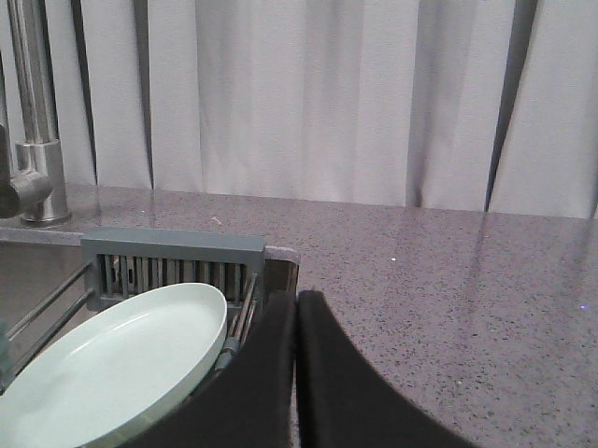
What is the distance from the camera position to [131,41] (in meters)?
0.607

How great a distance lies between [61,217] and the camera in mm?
531

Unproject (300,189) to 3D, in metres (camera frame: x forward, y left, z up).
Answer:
(0.668, -0.001, 0.027)

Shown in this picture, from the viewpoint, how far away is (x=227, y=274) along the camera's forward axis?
19.83 inches

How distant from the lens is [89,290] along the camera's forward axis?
1.624 feet

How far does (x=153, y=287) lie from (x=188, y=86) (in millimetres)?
274

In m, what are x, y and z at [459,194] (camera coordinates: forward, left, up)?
(0.654, -0.225, 0.019)

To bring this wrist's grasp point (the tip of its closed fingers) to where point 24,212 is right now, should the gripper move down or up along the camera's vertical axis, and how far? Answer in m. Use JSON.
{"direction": "up", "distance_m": 0.026}

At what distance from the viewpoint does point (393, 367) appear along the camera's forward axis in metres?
0.320

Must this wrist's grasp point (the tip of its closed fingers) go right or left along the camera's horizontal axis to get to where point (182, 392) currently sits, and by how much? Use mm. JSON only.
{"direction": "left", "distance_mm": 76}

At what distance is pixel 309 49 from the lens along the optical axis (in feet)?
2.026

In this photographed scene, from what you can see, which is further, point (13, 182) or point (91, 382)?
point (13, 182)

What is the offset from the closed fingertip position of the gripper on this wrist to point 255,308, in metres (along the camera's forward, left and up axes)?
(0.364, 0.046, -0.076)

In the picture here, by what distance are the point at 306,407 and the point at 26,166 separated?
518 mm

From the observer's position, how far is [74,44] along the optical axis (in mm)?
617

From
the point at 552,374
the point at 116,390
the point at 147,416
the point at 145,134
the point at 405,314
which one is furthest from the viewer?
the point at 145,134

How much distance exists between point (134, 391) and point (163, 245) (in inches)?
6.96

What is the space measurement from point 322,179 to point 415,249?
0.196m

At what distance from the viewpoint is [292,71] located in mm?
612

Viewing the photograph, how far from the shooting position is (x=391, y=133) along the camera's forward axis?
0.631 m

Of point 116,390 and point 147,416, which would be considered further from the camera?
point 116,390

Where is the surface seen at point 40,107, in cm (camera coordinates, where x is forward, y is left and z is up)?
(49.9, 27.8, 10.8)

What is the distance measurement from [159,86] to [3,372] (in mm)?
390

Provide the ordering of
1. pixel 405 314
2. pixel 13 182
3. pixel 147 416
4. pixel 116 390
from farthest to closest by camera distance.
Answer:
pixel 13 182, pixel 405 314, pixel 116 390, pixel 147 416

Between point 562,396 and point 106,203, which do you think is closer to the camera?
point 562,396

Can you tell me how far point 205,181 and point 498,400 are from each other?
0.490m

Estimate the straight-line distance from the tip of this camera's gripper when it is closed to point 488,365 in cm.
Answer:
25.9
